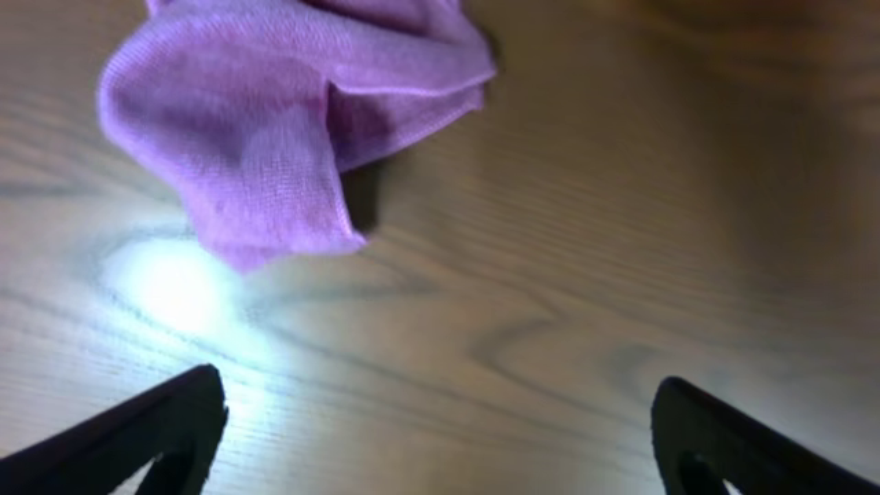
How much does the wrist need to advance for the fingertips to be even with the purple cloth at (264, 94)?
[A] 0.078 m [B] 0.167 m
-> [B]
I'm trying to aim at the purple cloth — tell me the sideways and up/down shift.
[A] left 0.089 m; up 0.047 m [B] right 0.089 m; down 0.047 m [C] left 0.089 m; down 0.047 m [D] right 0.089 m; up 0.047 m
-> [A]
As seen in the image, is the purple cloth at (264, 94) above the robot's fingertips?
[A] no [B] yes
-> [B]
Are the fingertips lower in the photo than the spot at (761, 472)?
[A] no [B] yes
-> [A]
